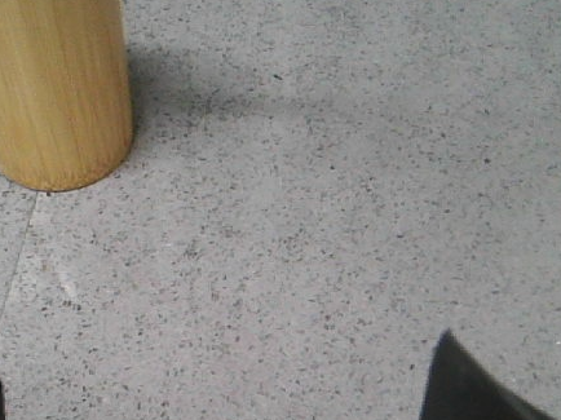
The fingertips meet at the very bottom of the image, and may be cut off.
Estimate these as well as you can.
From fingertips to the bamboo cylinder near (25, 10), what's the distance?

About 7 inches

